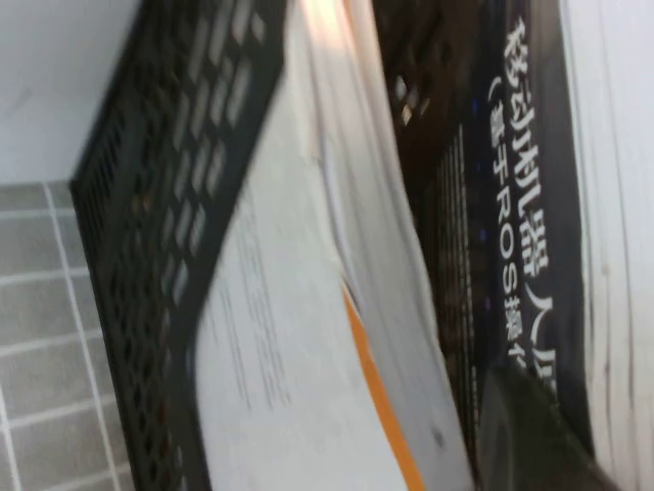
Estimate how far from the lens the point at (x=69, y=469) is.
A. 0.05m B. 0.19m C. 0.37m D. 0.10m
C.

Would the point at (x=69, y=380) be more than 0.2m from the camera in this shot?
A. No B. Yes
B.

Let me check the distance from the point at (x=506, y=400) to the point at (x=122, y=459).
A. 0.34m B. 0.66m
A.

Identify whichever of the point at (x=506, y=400) and the point at (x=30, y=262) lies farther from the camera.
A. the point at (x=30, y=262) B. the point at (x=506, y=400)
A.

Give the depth of the point at (x=122, y=459) relative to the camera.
A. 1.51m B. 0.76m C. 0.39m D. 2.98m
C.

